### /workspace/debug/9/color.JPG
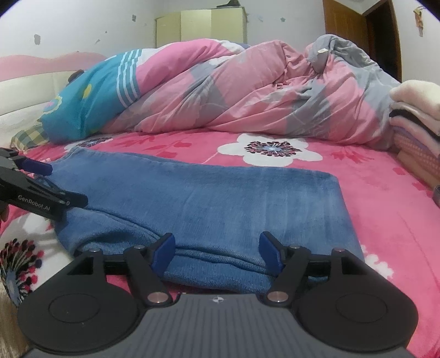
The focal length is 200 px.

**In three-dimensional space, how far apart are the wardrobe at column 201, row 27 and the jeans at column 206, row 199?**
Around 2367 millimeters

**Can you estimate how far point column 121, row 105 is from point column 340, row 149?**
Around 684 millimeters

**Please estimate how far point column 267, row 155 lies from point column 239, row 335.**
Around 400 millimeters

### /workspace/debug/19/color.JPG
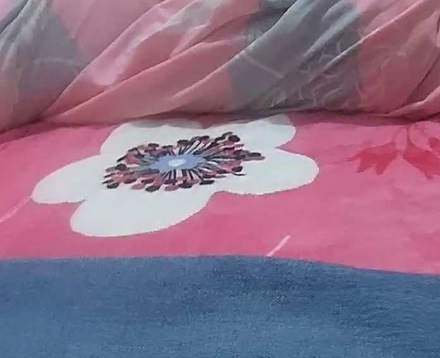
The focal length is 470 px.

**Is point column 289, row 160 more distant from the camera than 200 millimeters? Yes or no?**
Yes

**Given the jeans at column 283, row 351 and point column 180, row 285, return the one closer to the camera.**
The jeans at column 283, row 351

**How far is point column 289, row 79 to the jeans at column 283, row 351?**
Around 347 millimeters

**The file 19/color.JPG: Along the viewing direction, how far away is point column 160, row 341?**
Around 171 millimeters

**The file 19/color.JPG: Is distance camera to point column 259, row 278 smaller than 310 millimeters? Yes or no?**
Yes

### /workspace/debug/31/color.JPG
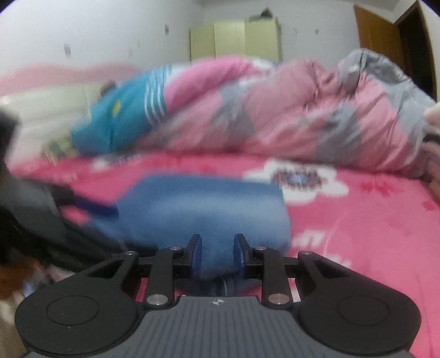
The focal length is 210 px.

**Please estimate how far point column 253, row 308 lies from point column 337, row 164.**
Around 543 millimeters

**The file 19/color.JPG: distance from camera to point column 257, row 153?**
Around 412 millimeters

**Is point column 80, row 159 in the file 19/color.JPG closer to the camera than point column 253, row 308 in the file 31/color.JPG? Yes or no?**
No

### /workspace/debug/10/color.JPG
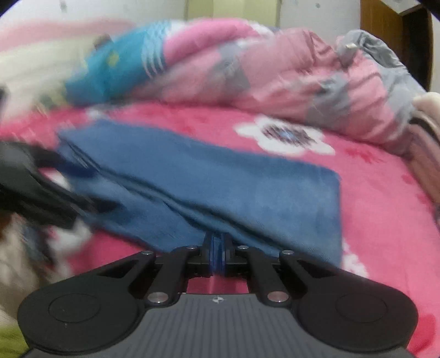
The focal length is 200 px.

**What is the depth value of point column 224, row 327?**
Around 45 millimeters

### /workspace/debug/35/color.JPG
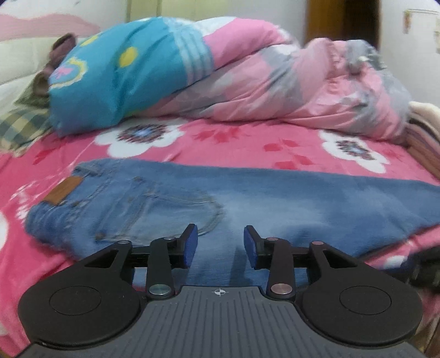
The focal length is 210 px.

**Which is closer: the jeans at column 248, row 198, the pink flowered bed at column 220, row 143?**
The jeans

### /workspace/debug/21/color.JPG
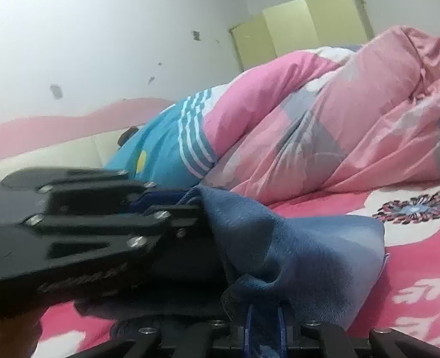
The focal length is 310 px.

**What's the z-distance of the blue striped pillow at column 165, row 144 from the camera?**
Around 798 millimeters

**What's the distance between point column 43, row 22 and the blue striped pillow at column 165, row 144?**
Around 1198 millimeters

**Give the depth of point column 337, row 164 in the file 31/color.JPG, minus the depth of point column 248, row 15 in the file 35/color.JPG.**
-1379 millimeters

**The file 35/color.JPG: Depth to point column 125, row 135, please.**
Around 457 millimeters

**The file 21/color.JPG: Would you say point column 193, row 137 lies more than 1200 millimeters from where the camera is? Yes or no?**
No

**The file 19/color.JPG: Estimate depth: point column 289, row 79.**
Around 462 millimeters

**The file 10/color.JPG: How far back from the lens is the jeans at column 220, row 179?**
Around 244 millimeters

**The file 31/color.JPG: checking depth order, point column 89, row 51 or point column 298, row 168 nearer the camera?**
Point column 298, row 168

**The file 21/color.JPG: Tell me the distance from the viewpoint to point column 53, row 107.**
Around 1316 millimeters

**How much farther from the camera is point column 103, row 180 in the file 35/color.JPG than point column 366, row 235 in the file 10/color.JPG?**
64 millimeters

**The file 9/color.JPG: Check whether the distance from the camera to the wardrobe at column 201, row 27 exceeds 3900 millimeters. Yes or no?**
No

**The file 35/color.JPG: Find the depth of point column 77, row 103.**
Around 370 millimeters

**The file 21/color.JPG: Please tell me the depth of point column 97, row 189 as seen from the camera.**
Around 175 millimeters

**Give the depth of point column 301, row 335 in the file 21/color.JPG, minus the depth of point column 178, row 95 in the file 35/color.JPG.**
-422 millimeters

